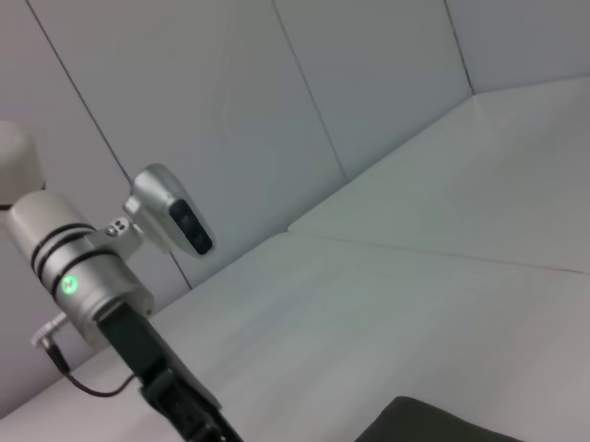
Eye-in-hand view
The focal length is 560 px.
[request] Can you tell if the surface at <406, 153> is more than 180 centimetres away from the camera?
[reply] No
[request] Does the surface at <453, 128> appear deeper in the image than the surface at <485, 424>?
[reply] Yes
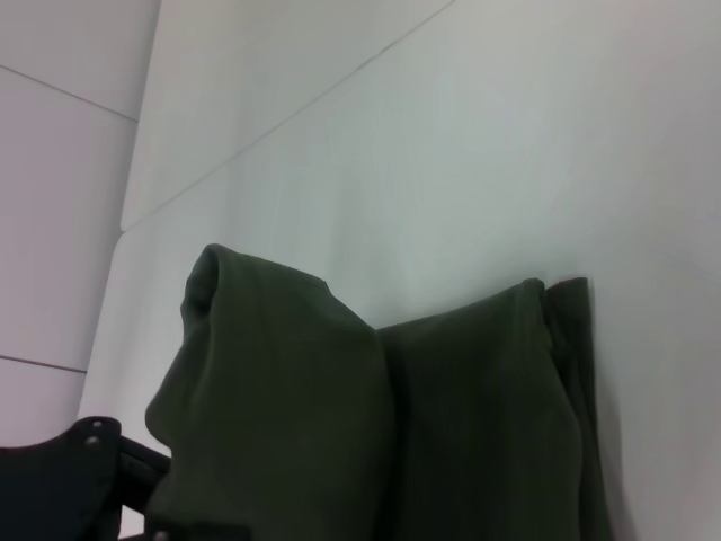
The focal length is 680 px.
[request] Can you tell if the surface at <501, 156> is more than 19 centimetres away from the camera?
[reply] Yes
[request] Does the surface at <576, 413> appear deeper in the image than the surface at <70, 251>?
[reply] No
